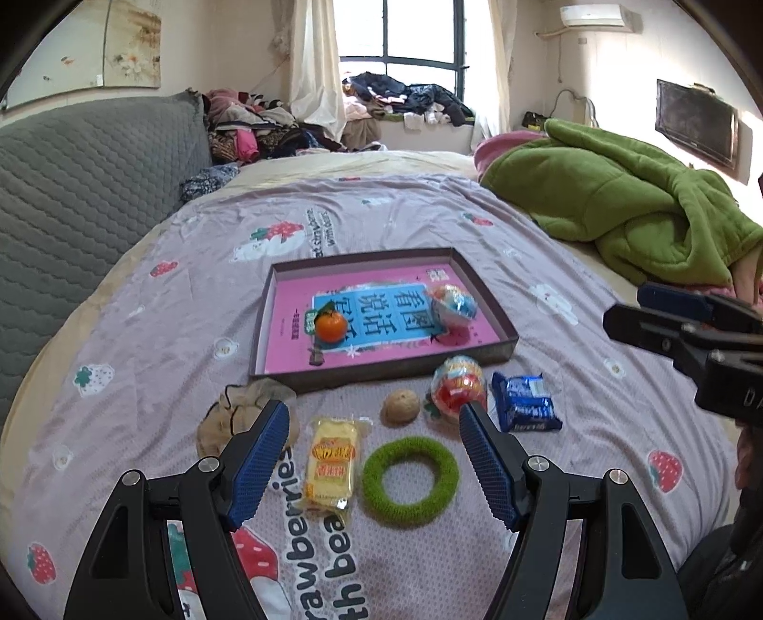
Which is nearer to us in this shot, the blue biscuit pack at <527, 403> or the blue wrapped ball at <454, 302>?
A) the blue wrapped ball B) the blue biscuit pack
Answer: B)
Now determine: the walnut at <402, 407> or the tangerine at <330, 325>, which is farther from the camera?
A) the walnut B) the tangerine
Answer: B)
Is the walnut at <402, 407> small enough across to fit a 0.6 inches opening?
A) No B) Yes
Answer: A)
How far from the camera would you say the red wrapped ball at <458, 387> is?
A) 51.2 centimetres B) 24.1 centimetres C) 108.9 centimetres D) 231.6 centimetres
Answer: B)
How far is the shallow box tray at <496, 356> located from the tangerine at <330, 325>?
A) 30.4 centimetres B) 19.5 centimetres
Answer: B)
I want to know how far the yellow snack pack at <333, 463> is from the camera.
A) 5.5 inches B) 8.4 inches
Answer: B)
